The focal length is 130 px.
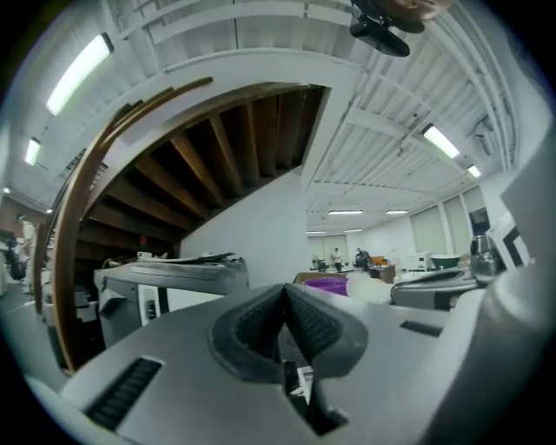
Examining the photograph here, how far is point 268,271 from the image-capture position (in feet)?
5.492

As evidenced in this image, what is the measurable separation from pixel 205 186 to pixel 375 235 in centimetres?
594.5

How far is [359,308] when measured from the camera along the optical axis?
58mm

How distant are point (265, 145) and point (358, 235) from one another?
5.535 meters

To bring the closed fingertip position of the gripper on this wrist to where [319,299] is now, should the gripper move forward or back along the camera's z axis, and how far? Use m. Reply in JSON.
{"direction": "back", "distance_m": 0.034}

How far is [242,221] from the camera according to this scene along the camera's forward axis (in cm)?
171.7

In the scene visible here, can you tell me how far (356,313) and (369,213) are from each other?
16.212 ft

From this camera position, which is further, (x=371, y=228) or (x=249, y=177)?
(x=371, y=228)

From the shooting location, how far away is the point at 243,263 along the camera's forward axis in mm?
1257

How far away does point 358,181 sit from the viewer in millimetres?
2711

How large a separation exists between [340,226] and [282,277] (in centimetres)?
376.9

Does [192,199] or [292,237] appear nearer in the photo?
[192,199]

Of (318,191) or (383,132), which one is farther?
(318,191)

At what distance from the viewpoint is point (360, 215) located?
4049 millimetres

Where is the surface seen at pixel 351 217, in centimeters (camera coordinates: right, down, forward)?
(239.3, -12.3, 423.5)

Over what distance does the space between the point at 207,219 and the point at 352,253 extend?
5.604 meters

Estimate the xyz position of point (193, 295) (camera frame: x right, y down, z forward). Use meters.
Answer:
(-0.283, 0.236, 0.341)

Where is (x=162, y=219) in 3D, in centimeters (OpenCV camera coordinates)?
(-115.8, -1.8, 102.4)

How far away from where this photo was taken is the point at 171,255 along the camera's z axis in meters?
1.474

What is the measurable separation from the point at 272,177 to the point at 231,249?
3.798 ft

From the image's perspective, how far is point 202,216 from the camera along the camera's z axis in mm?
1502

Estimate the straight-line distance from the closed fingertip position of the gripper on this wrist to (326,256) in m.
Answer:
5.353

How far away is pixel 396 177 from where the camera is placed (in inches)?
95.49

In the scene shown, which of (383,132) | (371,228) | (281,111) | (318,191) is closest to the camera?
(281,111)

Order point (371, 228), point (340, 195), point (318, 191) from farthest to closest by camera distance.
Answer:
point (371, 228) → point (340, 195) → point (318, 191)

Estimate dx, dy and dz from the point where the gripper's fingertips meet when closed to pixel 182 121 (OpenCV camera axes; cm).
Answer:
(-58.8, -63.5, 43.2)

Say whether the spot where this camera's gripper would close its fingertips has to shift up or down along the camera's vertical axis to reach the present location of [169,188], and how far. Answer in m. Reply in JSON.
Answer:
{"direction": "up", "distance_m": 0.324}
